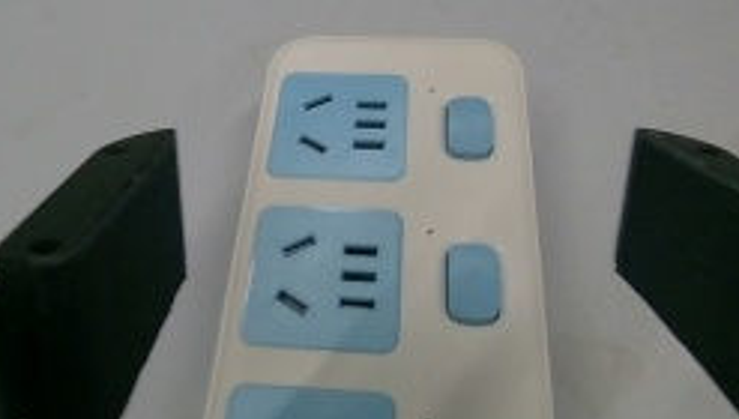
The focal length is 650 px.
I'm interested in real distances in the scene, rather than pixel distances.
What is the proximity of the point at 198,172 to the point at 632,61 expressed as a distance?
0.14m

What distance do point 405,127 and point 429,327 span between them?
0.05 meters

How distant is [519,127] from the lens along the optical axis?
0.16 metres

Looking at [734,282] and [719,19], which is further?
[719,19]

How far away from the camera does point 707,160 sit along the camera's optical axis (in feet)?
0.29

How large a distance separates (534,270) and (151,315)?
0.09 meters

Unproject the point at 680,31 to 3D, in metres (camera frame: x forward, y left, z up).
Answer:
(0.213, -0.103, 0.059)

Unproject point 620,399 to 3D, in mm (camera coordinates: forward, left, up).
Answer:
(158, -59, -45)

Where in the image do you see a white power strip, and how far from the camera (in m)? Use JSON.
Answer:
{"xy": [372, 300], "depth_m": 0.144}

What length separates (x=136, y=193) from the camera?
0.08 meters

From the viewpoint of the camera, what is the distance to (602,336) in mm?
165

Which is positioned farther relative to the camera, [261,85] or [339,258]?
[261,85]

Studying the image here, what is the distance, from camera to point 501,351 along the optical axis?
0.14 meters

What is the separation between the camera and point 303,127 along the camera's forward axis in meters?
0.17

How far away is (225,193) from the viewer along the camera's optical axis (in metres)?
0.19

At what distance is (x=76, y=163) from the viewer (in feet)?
0.66

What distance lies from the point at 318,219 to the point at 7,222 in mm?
103

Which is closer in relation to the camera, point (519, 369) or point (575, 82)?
point (519, 369)
